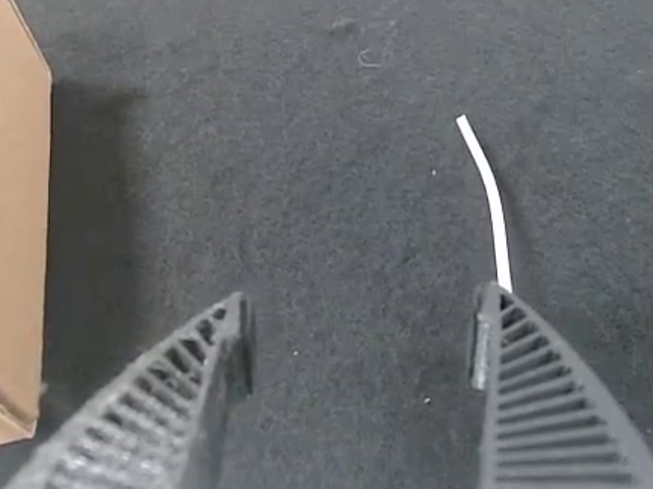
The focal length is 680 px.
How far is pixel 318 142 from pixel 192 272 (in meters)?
0.066

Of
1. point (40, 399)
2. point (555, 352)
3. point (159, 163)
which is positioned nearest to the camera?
point (555, 352)

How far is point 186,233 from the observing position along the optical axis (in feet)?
0.751

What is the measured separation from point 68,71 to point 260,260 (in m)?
0.129

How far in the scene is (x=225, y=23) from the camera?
28.8 cm

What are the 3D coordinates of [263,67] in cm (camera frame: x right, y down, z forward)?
(-2.5, -7.1, 27.1)

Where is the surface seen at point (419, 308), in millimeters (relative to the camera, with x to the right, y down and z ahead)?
(28, 19, 205)

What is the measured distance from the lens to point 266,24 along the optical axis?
285 mm

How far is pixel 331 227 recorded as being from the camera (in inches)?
8.85

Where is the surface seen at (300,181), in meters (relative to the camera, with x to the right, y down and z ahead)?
(-0.009, -0.022, 0.236)

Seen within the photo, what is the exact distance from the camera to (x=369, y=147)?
242 mm

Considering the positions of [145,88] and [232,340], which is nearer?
[232,340]

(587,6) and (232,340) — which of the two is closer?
(232,340)

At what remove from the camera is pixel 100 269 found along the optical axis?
0.735ft

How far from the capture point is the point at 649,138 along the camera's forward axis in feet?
0.766

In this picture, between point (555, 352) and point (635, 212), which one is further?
point (635, 212)

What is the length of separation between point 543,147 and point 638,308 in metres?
0.065

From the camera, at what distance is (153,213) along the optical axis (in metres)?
0.235

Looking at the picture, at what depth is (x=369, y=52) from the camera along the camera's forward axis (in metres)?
0.270

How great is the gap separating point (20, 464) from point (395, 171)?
14.5 cm

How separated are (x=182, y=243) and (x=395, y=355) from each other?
80 millimetres

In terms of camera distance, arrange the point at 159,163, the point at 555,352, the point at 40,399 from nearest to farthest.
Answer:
the point at 555,352 → the point at 40,399 → the point at 159,163

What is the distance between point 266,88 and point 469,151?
0.083m
